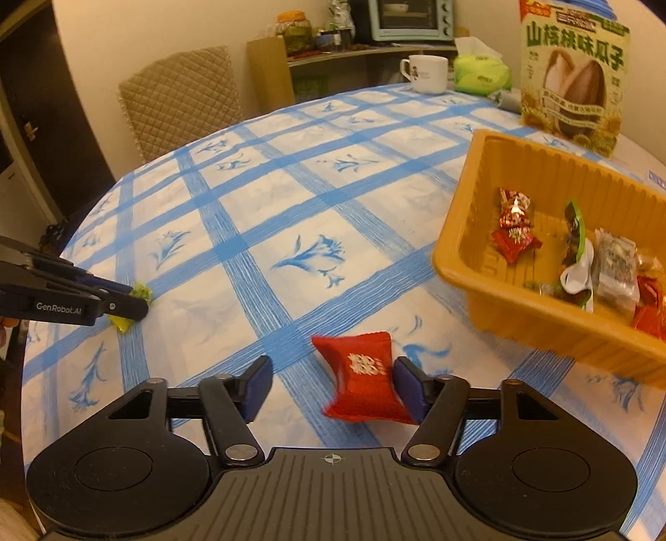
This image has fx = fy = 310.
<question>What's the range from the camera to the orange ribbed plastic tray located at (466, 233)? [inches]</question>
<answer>6 inches</answer>
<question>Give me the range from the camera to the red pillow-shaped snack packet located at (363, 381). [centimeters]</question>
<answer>15 centimeters</answer>
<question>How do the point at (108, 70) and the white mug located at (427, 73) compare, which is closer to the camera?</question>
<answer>the white mug located at (427, 73)</answer>
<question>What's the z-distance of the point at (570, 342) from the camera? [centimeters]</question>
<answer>14 centimeters</answer>
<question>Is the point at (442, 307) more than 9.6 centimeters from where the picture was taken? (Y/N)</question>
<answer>Y</answer>
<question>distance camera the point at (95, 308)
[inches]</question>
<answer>6 inches</answer>
